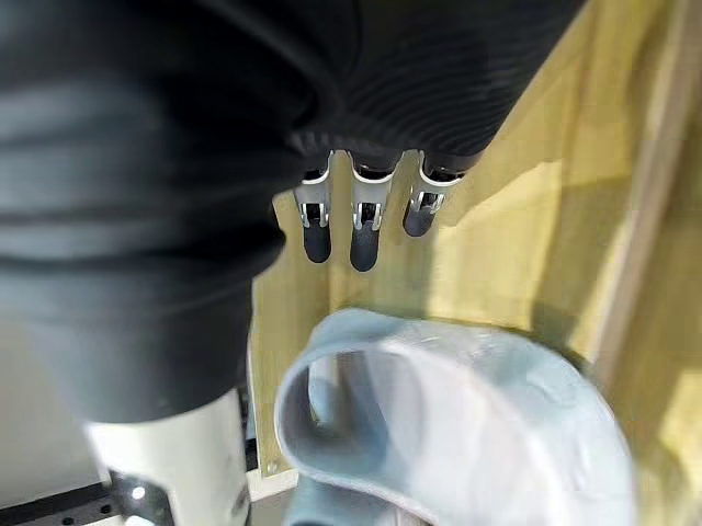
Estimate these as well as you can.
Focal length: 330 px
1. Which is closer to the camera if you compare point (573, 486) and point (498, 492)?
point (573, 486)
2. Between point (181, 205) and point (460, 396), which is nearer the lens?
point (181, 205)
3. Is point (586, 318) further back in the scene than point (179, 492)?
yes
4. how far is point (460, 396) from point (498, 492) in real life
approximately 43 millimeters
